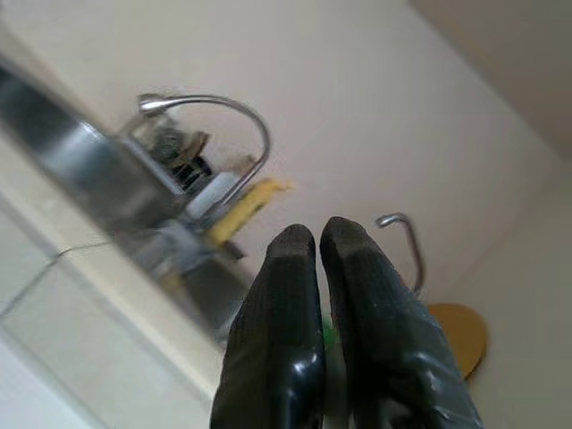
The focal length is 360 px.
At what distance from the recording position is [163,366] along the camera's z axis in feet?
0.94

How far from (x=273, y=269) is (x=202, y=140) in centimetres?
77.5

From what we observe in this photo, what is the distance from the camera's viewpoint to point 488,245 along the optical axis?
3.000 feet

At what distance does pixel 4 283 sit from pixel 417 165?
84.3cm

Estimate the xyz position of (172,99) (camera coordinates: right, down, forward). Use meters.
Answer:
(-0.201, -0.194, 0.636)

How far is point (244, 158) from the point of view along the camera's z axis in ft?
2.87

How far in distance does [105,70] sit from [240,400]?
99.1 cm

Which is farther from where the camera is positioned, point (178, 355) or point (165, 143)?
point (165, 143)

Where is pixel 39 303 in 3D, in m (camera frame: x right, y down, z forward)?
(-0.195, 0.074, 0.284)

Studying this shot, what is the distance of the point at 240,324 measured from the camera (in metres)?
0.07

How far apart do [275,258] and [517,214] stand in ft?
3.39

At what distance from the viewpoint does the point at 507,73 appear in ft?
2.90

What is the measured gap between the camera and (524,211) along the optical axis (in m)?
0.92

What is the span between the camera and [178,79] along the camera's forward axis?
0.87 meters

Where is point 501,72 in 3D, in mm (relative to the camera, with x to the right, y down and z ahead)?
(534, -339, 891)

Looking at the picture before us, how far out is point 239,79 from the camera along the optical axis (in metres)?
0.88

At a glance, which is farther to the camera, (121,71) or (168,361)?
(121,71)

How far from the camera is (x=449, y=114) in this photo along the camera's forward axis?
0.91m

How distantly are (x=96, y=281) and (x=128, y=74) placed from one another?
737mm

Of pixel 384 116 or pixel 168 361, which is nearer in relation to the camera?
pixel 168 361

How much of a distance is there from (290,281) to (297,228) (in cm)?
2.9
